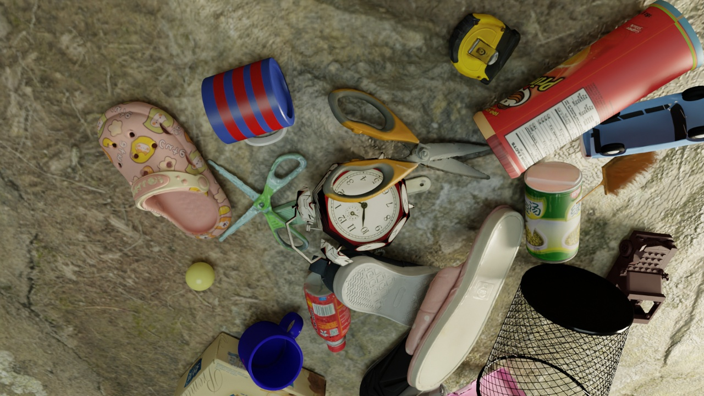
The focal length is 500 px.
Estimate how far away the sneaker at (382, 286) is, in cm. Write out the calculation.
Edge pixels: (309, 267), (423, 299)
Actual size across the line of sight ≈ 16.5 cm
Apparent size = √((423 - 309)² + (299 - 267)²) = 118 px
Depth = focal length · actual size / apparent size = 500 · 16.5 / 118 = 69.9 cm
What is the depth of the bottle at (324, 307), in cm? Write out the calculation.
Edge pixels: (303, 284), (345, 342)
Actual size across the line of sight ≈ 10.5 cm
Apparent size = √((345 - 303)² + (342 - 284)²) = 72 px
Depth = focal length · actual size / apparent size = 500 · 10.5 / 72 = 72.9 cm
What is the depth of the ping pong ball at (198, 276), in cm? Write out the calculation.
Edge pixels: (185, 276), (215, 276)
Actual size across the line of sight ≈ 4.2 cm
Apparent size = 215 - 185 = 30 px
Depth = focal length · actual size / apparent size = 500 · 4.2 / 30 = 70.0 cm
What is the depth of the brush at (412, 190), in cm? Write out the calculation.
Edge pixels: (279, 216), (430, 187)
Actual size across the line of sight ≈ 20.2 cm
Apparent size = √((430 - 279)² + (216 - 187)²) = 154 px
Depth = focal length · actual size / apparent size = 500 · 20.2 / 154 = 65.6 cm
